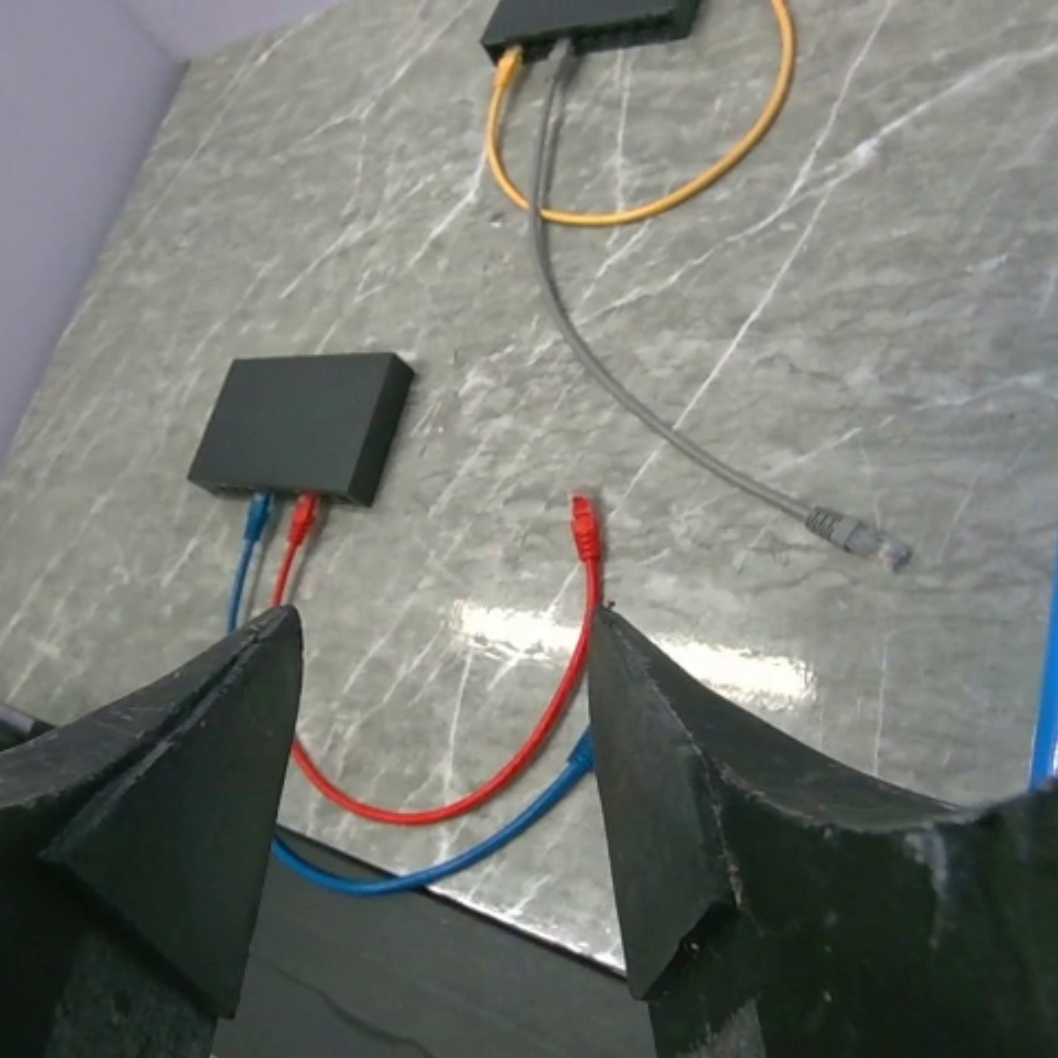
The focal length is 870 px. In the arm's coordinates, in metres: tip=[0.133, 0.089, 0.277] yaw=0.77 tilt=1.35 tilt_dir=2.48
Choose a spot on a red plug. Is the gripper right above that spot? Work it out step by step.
Red plug: pixel (583, 512)
Going straight down, the gripper lands at: (798, 805)
Error right in the image ≈ -0.086 m
Error up in the image ≈ 0.152 m
Image right, in the arm's axes = (cos(yaw), sin(yaw)) = (cos(0.77), sin(0.77)) = (0.718, 0.696)
Image up, in the arm's axes = (-sin(yaw), cos(yaw)) = (-0.696, 0.718)
Move = error right × image right + error up × image up = -0.086 × (0.718, 0.696) + 0.152 × (-0.696, 0.718) = (-0.168, 0.049) m
New position = tip + move = (0.133, 0.089) + (-0.168, 0.049) = (-0.035, 0.138) m
Distance to move = √((-0.168)² + 0.049²) = 0.175 m
Lined up (within 0.02 m)? 0.175 ≥ 0.02, so no
